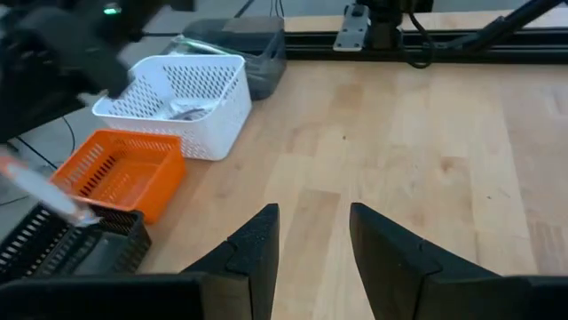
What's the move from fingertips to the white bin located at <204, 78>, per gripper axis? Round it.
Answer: 15 centimetres to the left, 2 centimetres up, 39 centimetres forward
